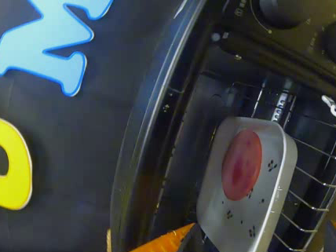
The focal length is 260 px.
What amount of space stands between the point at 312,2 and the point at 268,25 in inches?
1.40

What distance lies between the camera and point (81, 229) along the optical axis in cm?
66.4

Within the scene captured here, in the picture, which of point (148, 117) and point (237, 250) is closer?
point (148, 117)

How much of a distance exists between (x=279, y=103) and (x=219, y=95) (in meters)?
0.119

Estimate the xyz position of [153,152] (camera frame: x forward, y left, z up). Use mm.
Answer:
(148, 9, -17)

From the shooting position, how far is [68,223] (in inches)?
25.96

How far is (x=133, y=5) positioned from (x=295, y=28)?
54.0 cm

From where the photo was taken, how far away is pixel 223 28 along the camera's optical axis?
13.8 centimetres

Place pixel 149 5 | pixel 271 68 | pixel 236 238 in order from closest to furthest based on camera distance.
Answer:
1. pixel 271 68
2. pixel 236 238
3. pixel 149 5

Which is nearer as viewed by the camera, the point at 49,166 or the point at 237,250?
the point at 237,250

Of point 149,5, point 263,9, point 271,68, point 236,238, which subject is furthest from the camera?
point 149,5

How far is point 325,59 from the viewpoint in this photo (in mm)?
152

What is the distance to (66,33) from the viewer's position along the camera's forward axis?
22.83 inches

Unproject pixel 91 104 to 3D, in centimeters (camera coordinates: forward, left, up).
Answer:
(61.6, 19.3, 5.7)

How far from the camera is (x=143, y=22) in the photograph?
0.586 meters

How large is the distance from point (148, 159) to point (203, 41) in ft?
0.268

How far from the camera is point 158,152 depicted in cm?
14.9

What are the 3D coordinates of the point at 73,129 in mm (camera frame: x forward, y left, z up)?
(624, 244, -8)

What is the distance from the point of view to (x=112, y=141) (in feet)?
2.078

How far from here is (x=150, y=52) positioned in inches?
23.62

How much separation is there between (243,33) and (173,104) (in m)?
0.063

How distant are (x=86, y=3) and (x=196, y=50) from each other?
578 mm

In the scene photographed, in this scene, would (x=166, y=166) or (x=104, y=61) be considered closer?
(x=166, y=166)
